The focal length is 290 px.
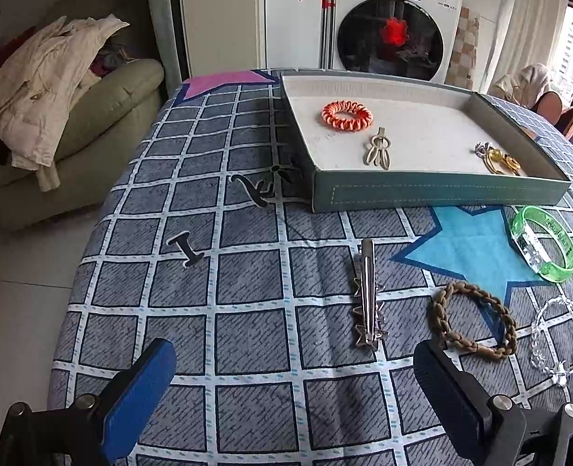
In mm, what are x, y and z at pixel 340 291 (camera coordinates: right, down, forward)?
(30, 32, 152)

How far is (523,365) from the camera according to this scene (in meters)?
0.113

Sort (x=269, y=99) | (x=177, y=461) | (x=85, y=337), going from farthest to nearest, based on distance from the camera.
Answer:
(x=269, y=99)
(x=85, y=337)
(x=177, y=461)

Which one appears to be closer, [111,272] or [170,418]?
[170,418]

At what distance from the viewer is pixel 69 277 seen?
0.796 metres

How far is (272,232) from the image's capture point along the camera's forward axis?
0.596ft

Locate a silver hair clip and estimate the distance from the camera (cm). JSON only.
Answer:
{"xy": [367, 293], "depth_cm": 14.6}

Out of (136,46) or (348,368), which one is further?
(136,46)

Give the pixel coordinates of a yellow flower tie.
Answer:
(500,156)

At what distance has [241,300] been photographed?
152mm

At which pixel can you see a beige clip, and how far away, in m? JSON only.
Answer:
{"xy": [378, 151], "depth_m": 0.237}

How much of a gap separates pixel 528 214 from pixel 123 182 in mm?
369

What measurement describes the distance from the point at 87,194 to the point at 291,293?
3.251ft

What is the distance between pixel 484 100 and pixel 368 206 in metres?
0.311

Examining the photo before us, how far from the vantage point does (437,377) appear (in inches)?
3.09

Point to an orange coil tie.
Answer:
(347,114)

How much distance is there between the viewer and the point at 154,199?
212 millimetres

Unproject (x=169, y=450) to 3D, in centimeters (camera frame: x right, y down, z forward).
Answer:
(-5.7, 10.0, 9.8)

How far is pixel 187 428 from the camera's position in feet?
0.348

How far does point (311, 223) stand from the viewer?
0.616 ft

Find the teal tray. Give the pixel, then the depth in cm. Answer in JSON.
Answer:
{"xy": [430, 187], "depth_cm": 18.0}

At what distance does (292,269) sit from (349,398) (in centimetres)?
7.8

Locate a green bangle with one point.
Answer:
(545, 243)
